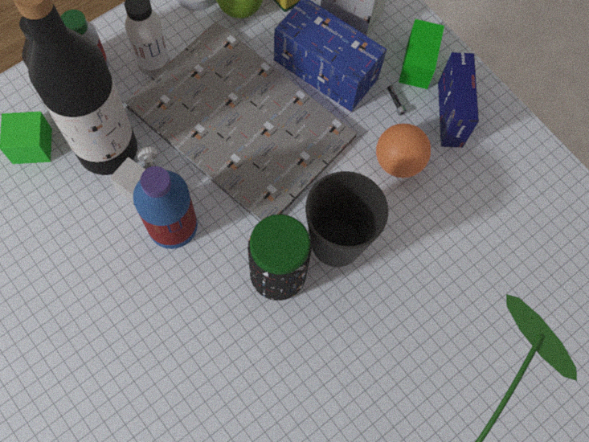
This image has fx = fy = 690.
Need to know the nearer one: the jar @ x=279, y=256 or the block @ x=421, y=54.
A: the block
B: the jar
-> B: the jar
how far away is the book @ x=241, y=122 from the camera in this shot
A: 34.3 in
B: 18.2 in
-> A: 34.3 in
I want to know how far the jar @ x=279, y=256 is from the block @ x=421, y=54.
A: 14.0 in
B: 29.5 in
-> A: 14.0 in
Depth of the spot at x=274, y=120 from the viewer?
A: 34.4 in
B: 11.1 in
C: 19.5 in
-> A: 34.4 in
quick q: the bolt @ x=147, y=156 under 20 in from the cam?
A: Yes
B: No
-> B: No
